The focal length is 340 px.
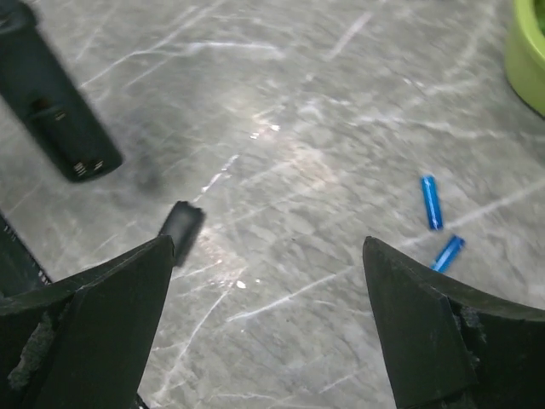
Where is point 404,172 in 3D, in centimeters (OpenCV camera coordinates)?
(10.5, -2.5, 27.8)

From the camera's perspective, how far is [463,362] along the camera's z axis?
0.067 meters

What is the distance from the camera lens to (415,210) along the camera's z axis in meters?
0.272

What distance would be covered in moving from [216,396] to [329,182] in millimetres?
205

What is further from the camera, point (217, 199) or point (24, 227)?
point (24, 227)

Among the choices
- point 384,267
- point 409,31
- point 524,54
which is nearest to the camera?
point 384,267

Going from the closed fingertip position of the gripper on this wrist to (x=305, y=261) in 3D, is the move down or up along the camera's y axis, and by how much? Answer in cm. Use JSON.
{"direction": "down", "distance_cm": 3.1}

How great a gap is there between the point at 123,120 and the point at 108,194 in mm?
76

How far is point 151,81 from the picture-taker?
336mm

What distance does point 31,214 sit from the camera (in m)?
0.340

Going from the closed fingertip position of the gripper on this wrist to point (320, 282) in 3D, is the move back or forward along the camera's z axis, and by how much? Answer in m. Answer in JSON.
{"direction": "forward", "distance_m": 0.129}

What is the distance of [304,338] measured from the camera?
0.274 metres

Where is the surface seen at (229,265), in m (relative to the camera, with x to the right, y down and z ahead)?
(-0.043, 0.055, 0.294)

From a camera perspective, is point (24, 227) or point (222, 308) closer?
point (222, 308)

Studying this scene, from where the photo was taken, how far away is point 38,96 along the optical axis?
0.710ft

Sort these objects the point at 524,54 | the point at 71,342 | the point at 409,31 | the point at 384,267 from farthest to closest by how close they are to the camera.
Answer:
the point at 409,31 → the point at 524,54 → the point at 384,267 → the point at 71,342

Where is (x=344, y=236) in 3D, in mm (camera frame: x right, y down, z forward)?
(55, 28, 280)

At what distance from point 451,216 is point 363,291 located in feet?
0.304

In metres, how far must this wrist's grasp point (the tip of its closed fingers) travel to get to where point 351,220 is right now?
0.147

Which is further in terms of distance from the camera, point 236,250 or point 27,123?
point 236,250

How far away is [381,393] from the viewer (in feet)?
0.844

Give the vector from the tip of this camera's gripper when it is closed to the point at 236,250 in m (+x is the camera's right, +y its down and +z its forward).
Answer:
(-0.032, 0.023, 0.146)

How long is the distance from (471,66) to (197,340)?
1.086ft

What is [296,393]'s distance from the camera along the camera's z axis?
0.269 meters

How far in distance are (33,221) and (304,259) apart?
0.917 feet

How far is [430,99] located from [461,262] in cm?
13.7

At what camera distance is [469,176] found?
10.56 inches
